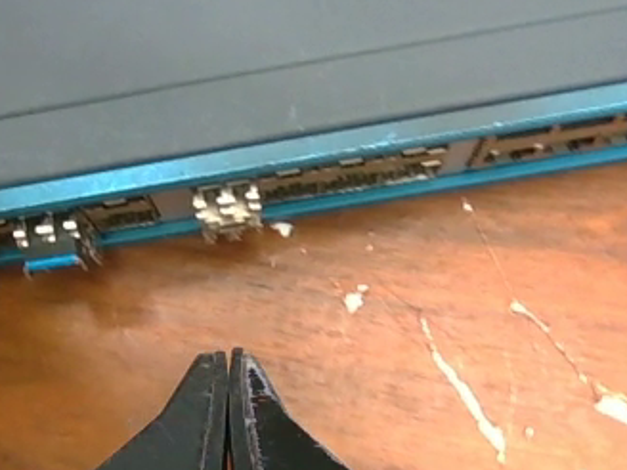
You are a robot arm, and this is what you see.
**Question:** which is deeper the surface at (161, 287) or the surface at (620, 65)
[A] the surface at (161, 287)
[B] the surface at (620, 65)
**Answer:** A

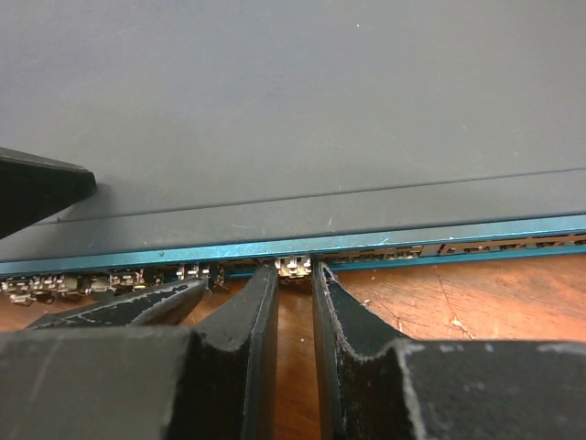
**Question:** which is deeper the surface at (93, 158) or the surface at (461, 116)
[A] the surface at (461, 116)
[B] the surface at (93, 158)
**Answer:** B

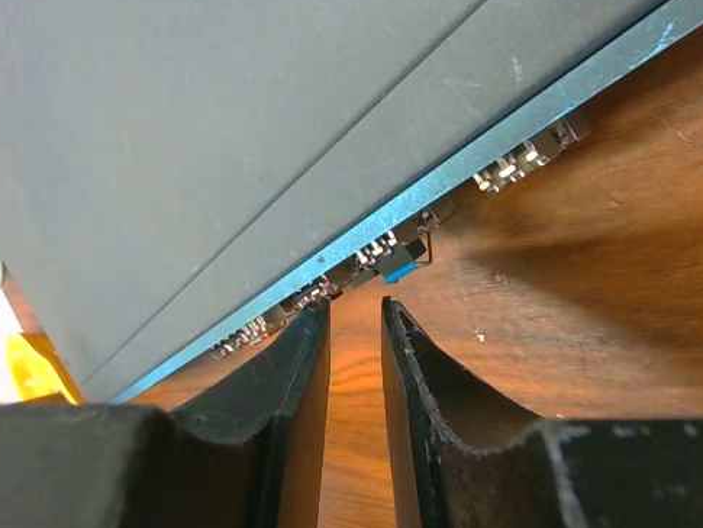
**Question:** which is deeper the surface at (645, 285) or the surface at (251, 335)
[A] the surface at (645, 285)
[B] the surface at (251, 335)
**Answer:** B

